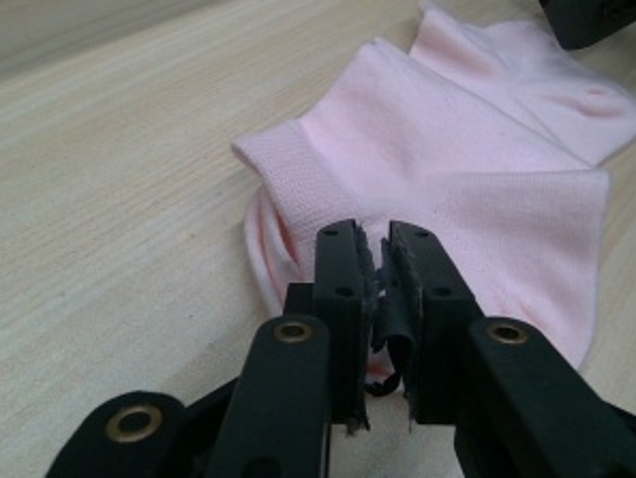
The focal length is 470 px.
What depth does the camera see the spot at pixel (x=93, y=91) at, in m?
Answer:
0.151 metres
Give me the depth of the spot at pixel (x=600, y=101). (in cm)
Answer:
18.0 centimetres
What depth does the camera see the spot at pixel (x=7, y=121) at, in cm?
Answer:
13.9 centimetres
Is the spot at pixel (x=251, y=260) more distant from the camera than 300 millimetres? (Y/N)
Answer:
N
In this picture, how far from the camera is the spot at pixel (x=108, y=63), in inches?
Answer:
6.3 inches
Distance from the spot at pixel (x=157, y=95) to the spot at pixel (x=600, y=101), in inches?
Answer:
6.6 inches
